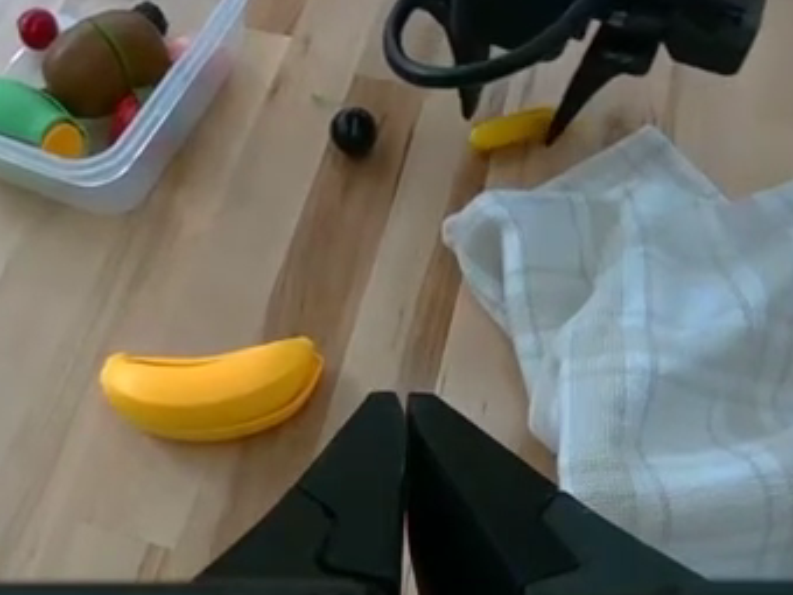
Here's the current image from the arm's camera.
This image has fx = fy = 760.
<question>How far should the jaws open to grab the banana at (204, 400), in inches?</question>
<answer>1.4 in</answer>
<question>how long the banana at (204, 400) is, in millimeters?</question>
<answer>88 mm</answer>
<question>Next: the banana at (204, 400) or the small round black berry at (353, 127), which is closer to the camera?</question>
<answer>The banana</answer>
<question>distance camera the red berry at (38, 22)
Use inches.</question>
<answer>16.7 in</answer>
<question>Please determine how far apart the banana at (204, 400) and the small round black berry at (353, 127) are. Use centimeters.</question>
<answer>16.8 cm</answer>
